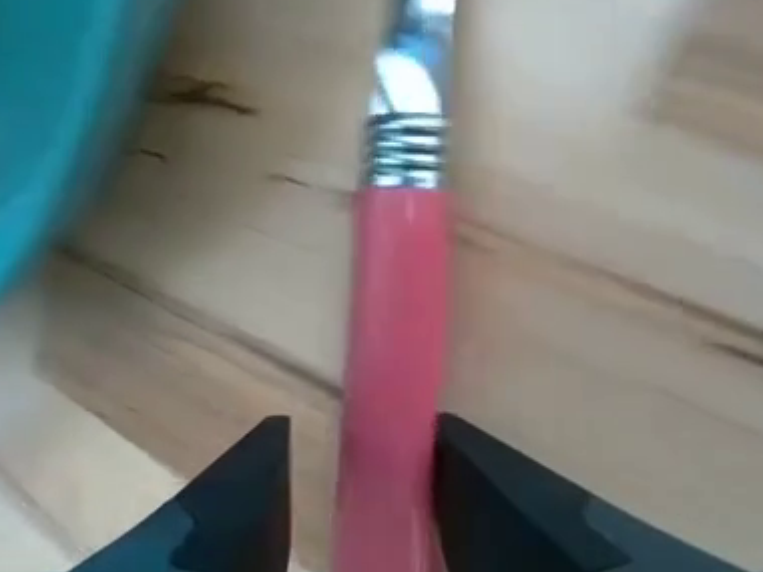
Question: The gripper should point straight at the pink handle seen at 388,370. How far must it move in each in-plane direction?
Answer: Move the gripper 0.1cm right and 1.8cm up.

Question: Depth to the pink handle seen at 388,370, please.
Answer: The depth is 9.2cm.

